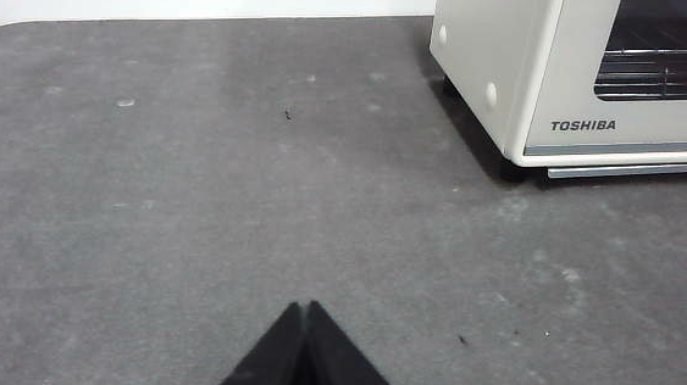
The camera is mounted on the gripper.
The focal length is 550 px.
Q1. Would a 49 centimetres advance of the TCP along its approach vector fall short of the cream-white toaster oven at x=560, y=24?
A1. no

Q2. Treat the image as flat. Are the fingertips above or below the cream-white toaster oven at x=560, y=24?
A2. below

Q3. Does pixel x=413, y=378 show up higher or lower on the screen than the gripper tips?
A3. lower

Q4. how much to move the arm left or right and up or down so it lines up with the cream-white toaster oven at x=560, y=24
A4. right by 14.1 centimetres, up by 4.5 centimetres

